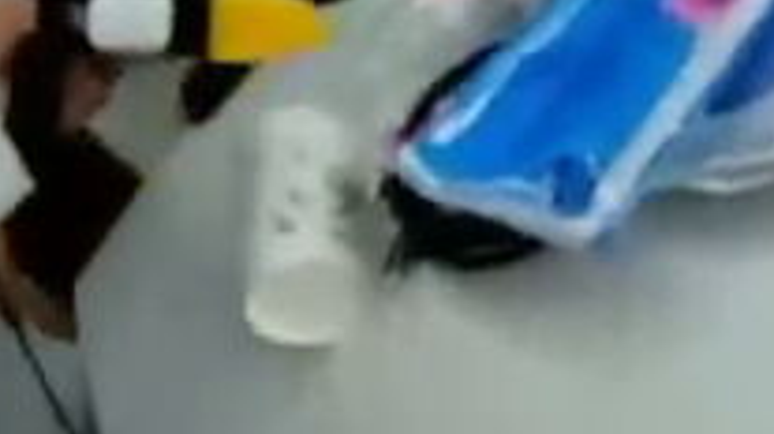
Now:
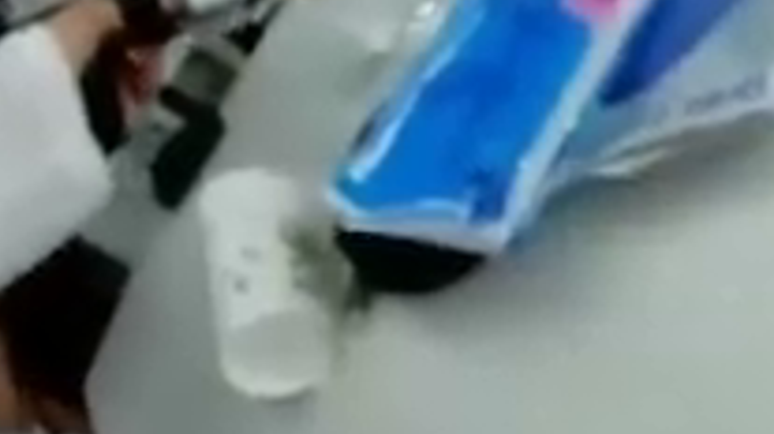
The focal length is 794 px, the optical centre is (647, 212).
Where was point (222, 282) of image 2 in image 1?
[264, 221]
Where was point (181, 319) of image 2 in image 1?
[192, 247]
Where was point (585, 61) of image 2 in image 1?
[689, 66]
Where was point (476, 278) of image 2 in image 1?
[537, 264]
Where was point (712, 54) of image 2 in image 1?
out of view
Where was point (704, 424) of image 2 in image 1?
out of view
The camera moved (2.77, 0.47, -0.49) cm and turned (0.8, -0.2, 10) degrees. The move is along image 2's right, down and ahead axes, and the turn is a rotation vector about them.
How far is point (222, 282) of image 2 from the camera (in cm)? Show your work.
Same point in image 1: (264, 221)
Lens distortion: too large to triangulate
Depth ≈ 28.7 cm
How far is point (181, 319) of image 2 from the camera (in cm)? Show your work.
Same point in image 1: (192, 247)
Lens distortion: too large to triangulate
Depth ≈ 46.6 cm
